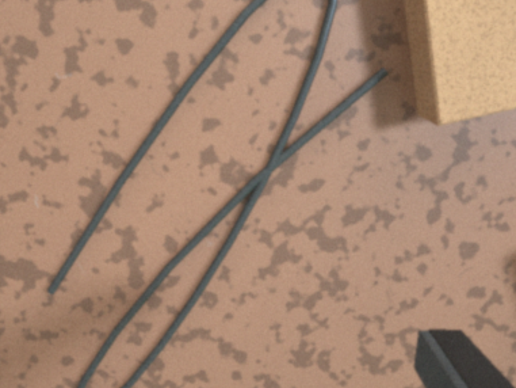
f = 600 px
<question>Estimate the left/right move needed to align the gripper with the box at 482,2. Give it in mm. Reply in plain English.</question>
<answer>In the left-right direction, the box at 482,2 is displaced from the claw by 89 millimetres to the right.</answer>
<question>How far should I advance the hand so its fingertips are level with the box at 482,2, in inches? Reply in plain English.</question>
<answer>Ignoring sideways offset, the box at 482,2 is ahead of the fingertips along the gripper's axis by 3 inches.</answer>
